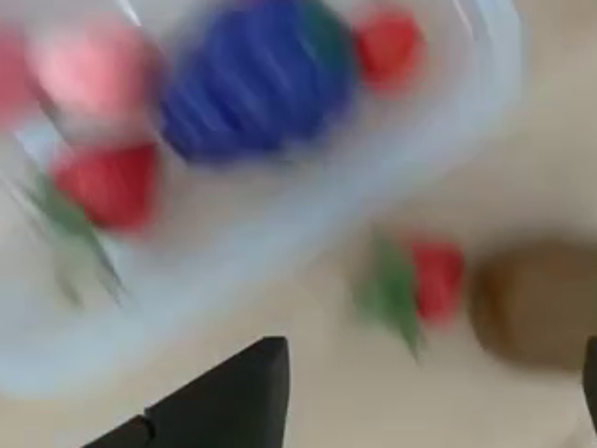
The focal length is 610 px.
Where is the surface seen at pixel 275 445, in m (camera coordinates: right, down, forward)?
(-0.004, 0.035, 0.096)

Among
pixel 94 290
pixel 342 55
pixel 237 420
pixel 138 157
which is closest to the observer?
pixel 237 420

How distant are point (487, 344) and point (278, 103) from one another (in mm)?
104

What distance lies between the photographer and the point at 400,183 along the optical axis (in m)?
0.214

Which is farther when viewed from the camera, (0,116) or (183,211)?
(183,211)

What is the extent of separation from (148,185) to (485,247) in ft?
0.391

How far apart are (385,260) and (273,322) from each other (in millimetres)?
50

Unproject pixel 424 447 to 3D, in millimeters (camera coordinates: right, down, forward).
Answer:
(50, 89, 230)

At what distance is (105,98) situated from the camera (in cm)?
17.7

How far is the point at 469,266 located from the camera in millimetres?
220

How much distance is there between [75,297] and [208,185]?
0.194 ft

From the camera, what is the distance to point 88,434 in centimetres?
22.5

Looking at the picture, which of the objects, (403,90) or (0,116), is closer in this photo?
(0,116)

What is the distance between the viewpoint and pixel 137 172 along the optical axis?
0.192 metres

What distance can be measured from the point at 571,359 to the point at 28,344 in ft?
0.600

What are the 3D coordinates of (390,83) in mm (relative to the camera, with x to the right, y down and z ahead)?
(30, -45, 196)

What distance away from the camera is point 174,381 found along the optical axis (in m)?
0.223

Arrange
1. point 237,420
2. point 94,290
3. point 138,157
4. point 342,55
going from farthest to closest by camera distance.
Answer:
point 94,290, point 138,157, point 342,55, point 237,420

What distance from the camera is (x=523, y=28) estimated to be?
0.678 ft

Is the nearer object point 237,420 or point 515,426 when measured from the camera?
point 237,420

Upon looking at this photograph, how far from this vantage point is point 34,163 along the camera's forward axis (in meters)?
0.209

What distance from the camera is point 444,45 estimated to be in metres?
0.207

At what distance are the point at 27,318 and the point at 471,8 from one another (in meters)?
0.184
